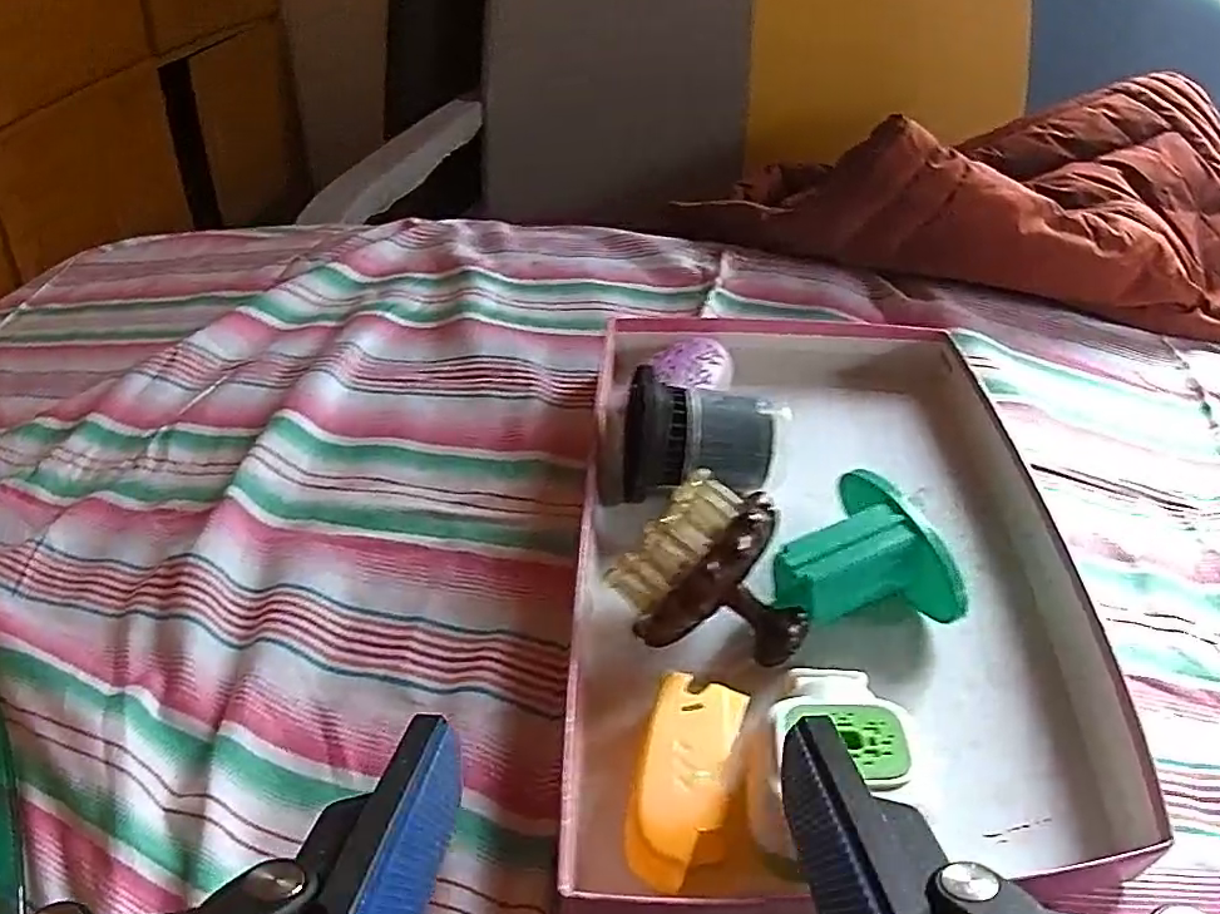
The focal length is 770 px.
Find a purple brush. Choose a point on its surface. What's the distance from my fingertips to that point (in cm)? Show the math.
Where the fingertips would meet: pixel (619, 725), depth ~ 13.1 cm
Purple brush: pixel (695, 367), depth ~ 36.5 cm
Ahead = object depth - fingertip depth = 36.5 - 13.1 = 23.4 cm
Right of the fingertips ~ 3.6 cm
Down from the fingertips ~ -11.0 cm
Total distance = sqrt(ahead**2 + right**2 + down**2) = sqrt(23.4**2 + 3.6**2 + (-11.0)**2) = 26.1 cm
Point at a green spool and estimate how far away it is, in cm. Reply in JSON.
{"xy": [870, 559], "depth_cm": 26.5}
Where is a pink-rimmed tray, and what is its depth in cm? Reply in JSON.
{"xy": [1077, 603], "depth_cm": 25.6}
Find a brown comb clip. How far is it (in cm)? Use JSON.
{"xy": [701, 566], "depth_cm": 24.0}
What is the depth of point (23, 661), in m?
0.260
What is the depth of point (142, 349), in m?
0.482
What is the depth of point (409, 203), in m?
0.924
